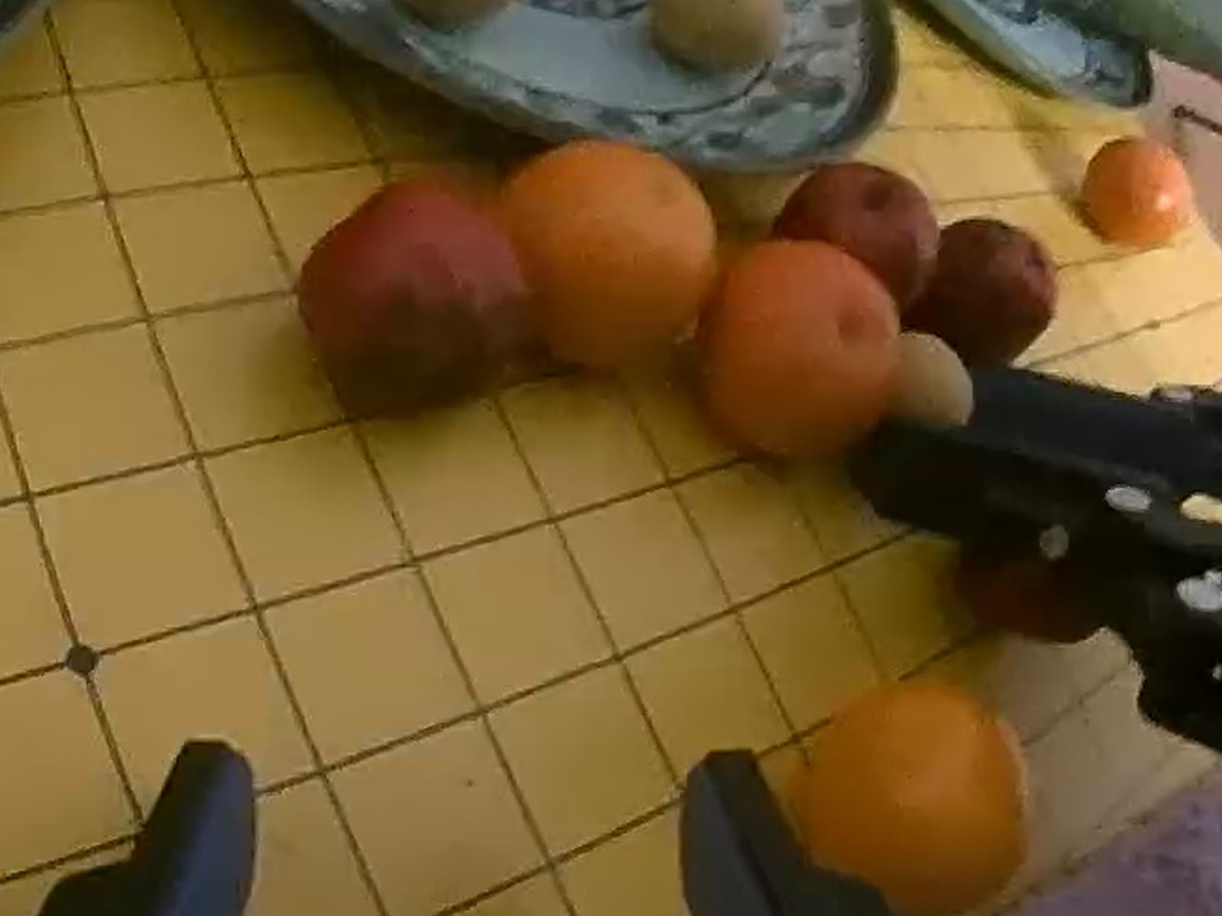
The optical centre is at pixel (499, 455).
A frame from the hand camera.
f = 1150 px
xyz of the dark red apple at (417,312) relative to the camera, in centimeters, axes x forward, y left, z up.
(14.4, 0.5, 2.1)

